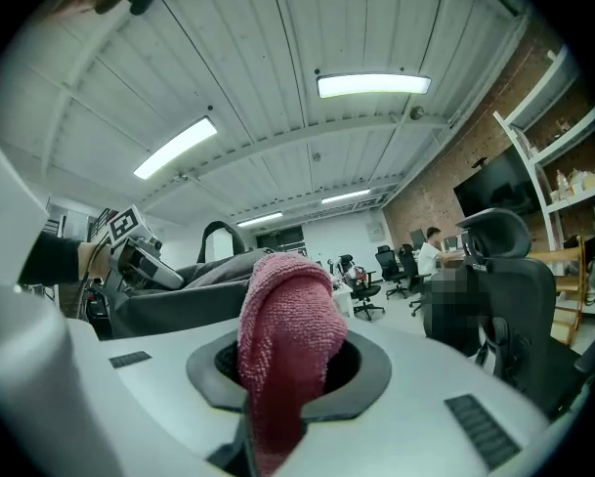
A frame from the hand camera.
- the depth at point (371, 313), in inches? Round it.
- 96 in
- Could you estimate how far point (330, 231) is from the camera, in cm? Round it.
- 486 cm
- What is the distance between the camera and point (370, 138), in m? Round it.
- 2.14 m
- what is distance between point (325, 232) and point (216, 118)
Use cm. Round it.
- 420 cm
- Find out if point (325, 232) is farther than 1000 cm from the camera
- no
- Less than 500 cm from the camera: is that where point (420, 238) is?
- yes
